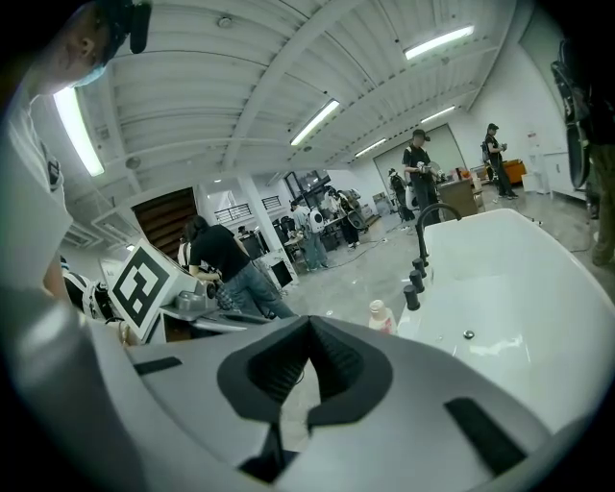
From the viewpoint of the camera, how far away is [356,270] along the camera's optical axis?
231.8 cm

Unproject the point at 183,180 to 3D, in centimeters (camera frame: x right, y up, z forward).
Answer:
(-236.5, 122.2, 206.5)

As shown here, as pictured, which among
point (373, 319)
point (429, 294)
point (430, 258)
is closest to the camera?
point (373, 319)

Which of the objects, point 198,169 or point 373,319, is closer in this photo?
point 373,319

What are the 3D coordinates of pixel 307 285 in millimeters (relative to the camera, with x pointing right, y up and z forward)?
(-27, -735, 2571)

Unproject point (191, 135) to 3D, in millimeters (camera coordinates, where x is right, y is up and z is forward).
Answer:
(-1779, 1671, 1502)

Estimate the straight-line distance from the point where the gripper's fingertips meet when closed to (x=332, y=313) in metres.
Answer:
1.630

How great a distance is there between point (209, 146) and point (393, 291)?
138.91 inches

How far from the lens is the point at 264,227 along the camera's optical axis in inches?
119.93

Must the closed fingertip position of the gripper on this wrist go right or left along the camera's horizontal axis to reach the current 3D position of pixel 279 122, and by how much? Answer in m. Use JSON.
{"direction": "left", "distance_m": 0.563}

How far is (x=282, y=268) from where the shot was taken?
104.49 inches

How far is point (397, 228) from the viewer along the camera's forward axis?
346.4cm

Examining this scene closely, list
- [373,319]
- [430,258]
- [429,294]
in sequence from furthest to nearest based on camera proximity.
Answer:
[430,258] → [429,294] → [373,319]

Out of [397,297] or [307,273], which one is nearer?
[397,297]

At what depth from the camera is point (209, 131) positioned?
1638 mm

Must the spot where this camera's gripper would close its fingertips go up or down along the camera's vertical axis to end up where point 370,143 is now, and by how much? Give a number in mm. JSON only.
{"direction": "up", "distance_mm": 3525}

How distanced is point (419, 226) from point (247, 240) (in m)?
3.035

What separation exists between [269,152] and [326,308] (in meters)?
3.504

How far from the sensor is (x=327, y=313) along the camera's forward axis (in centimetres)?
158.6

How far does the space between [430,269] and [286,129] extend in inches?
130.93

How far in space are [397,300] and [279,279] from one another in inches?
75.80

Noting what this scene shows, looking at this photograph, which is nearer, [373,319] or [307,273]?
[373,319]

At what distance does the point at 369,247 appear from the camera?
3.070 meters

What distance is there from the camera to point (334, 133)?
3.253 meters

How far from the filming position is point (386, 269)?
189.8 centimetres

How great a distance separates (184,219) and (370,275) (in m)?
4.137

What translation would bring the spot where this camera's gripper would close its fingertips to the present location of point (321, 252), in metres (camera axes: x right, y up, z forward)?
(0.272, -0.099, 3.084)
